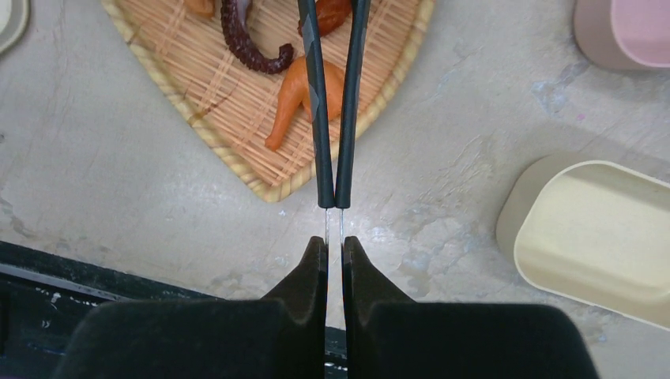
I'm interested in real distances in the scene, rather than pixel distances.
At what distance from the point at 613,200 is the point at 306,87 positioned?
261mm

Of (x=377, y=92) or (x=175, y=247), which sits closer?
(x=377, y=92)

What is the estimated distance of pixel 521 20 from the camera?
0.243 metres

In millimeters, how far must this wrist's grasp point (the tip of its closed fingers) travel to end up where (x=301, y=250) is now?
154

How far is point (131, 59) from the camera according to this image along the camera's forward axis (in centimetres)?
25.4

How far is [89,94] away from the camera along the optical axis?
261mm

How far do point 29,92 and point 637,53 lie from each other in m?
0.453

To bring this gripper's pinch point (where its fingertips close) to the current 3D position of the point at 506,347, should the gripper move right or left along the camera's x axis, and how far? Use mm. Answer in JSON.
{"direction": "right", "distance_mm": 17}

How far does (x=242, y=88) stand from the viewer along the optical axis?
0.246m

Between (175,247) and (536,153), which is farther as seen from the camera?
(175,247)

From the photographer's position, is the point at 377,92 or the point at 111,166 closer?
the point at 377,92

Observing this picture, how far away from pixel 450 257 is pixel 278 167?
16.7 centimetres

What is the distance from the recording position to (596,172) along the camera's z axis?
0.262 meters

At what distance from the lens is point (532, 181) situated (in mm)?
250

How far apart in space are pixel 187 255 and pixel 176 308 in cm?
29.4

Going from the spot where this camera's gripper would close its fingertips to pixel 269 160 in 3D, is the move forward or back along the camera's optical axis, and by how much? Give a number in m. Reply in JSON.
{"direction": "forward", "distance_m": 0.096}

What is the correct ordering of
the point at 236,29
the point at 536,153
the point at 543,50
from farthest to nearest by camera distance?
the point at 536,153
the point at 543,50
the point at 236,29

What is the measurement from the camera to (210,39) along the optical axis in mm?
236

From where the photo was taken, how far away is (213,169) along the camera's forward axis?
0.910 feet

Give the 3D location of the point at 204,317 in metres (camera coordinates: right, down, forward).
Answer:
(-0.014, 0.012, 0.034)

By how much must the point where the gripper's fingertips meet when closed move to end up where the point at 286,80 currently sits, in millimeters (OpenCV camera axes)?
(-35, -102, 80)

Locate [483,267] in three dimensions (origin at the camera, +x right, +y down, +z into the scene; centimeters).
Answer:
(12.5, 6.4, 29.9)

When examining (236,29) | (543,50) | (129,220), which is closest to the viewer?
(236,29)

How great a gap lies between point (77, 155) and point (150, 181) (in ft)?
0.202

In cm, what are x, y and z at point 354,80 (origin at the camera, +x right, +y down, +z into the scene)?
(0.5, -4.2, 12.6)

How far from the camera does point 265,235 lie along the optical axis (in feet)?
0.963

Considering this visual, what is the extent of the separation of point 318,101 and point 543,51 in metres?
0.214
